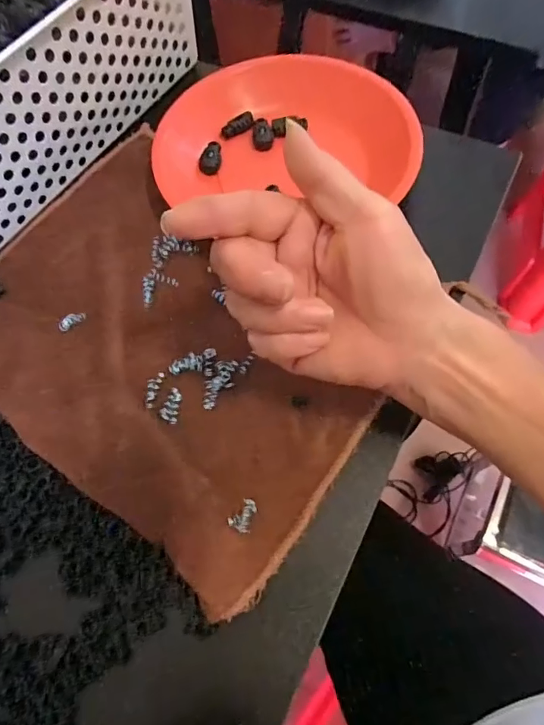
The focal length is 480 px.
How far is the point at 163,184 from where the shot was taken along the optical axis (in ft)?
1.140

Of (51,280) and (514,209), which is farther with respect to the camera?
(514,209)

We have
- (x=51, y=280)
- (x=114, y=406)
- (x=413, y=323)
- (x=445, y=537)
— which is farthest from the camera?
(x=445, y=537)

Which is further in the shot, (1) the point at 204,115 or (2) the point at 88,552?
(1) the point at 204,115

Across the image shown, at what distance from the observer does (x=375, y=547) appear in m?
0.505

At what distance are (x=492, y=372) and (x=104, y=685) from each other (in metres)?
0.248

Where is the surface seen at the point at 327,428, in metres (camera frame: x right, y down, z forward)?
(0.034, 0.040, 0.292)

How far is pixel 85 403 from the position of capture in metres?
0.293

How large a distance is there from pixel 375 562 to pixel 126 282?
37.4 cm

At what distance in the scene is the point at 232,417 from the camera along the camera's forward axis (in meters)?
0.297

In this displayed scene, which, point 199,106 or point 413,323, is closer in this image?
point 413,323

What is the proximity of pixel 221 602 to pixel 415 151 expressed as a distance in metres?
0.318

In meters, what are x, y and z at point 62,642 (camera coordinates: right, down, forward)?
(-0.111, 0.148, 0.254)

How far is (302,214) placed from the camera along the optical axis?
0.742 feet

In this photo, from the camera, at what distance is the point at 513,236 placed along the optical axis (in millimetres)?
1129

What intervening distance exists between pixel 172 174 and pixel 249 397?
0.180 metres

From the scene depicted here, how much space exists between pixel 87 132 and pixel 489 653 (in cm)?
57.5

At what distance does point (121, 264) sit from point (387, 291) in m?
0.221

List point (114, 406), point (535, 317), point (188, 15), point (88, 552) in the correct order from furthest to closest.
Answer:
1. point (535, 317)
2. point (188, 15)
3. point (114, 406)
4. point (88, 552)

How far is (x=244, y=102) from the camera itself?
388mm

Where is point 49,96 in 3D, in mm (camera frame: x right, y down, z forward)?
(-148, -177, 319)

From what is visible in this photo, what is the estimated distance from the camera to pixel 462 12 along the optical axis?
44.2 centimetres

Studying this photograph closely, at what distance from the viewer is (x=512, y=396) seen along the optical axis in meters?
0.231
